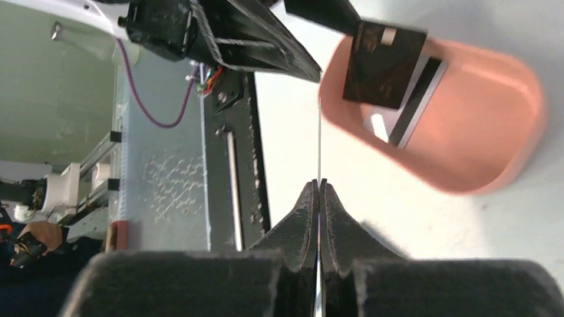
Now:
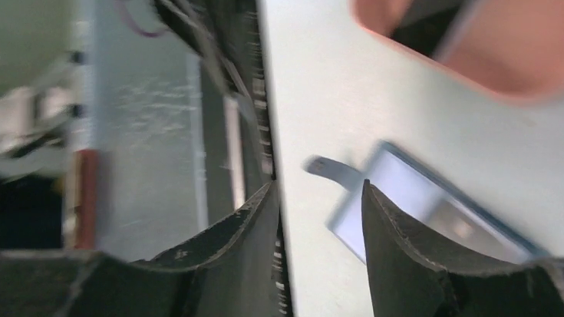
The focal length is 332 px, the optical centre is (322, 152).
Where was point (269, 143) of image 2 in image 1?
[263, 218]
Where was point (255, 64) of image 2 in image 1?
[253, 146]
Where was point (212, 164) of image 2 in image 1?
[216, 238]
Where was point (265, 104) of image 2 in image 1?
[260, 183]
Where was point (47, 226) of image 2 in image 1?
hidden
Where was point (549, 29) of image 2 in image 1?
[489, 117]
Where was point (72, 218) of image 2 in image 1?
hidden
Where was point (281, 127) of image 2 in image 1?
[272, 205]
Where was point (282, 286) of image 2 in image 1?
out of view
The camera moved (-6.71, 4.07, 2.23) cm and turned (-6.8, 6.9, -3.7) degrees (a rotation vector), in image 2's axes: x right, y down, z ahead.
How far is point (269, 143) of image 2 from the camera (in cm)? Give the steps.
In image 1: (263, 218)
Lens distortion: small
Without the rotation = (263, 218) rotated by (6.8, -6.9, 3.7) degrees = (219, 174)
Shift in x = 219 − 269 = -50 px
Pixels from centre = 219 − 322 = -103 px
Depth = (focal length × move right − pixels from centre × move ahead) ÷ shift = (332 × (-6.71) − (-103) × 2.23) ÷ (-50) = (-2227.72 − (-229.69)) ÷ (-50) = -1998.03 ÷ (-50) = 40.0 cm
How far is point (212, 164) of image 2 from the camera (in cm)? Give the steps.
In image 1: (216, 238)
Lens distortion: small
Without the rotation = (216, 238) rotated by (6.8, -6.9, 3.7) degrees = (169, 192)
Shift in x = 169 − 212 = -43 px
Pixels from centre = 169 − 322 = -153 px
Depth = (focal length × move right − pixels from centre × move ahead) ÷ shift = (332 × (-6.71) − (-153) × 2.23) ÷ (-43) = (-2227.72 − (-341.19)) ÷ (-43) = -1886.53 ÷ (-43) = 43.9 cm
